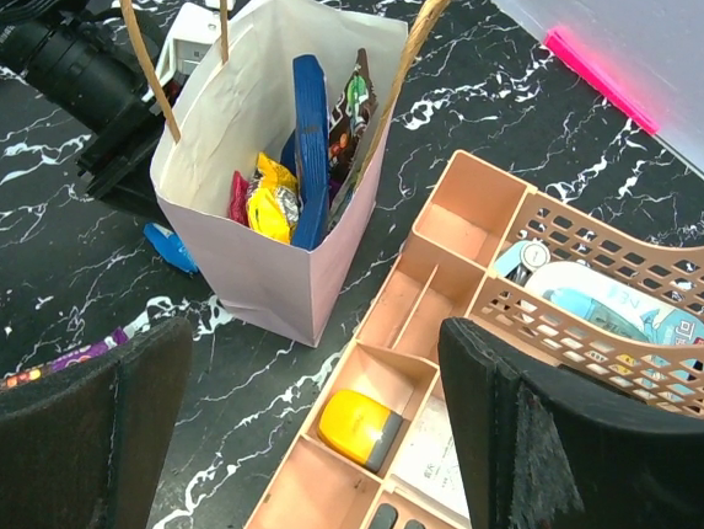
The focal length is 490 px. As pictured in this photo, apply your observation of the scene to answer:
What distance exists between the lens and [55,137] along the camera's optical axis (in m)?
0.459

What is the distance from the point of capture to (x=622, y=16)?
488mm

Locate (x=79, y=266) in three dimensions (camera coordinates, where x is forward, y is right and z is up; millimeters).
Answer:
(415, -238, -2)

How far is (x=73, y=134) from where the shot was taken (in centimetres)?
46.1

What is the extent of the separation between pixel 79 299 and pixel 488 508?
39.8 cm

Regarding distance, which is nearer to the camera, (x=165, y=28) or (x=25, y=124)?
(x=25, y=124)

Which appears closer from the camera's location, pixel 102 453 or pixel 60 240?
pixel 102 453

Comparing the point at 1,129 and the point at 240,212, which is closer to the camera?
the point at 240,212

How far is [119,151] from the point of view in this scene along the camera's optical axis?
12.79 inches

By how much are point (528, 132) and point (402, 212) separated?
0.167 meters

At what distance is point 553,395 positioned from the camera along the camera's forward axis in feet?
0.275

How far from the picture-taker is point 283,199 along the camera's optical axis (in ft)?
1.009

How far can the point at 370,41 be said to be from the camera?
281mm

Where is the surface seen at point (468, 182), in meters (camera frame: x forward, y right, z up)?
(0.407, 0.097, 0.068)

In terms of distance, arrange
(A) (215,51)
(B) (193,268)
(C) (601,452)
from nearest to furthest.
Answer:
(C) (601,452) → (A) (215,51) → (B) (193,268)

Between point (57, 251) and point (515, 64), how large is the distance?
0.500 meters

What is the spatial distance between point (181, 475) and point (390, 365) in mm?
180

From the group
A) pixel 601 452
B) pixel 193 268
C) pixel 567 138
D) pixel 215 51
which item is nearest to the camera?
pixel 601 452

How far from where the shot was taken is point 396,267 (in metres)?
0.410

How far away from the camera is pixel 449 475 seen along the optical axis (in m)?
0.361

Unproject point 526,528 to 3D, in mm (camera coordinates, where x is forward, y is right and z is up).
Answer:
(87, 32, -48)

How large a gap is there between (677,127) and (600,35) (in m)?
0.126

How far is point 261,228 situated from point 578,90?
0.414 meters
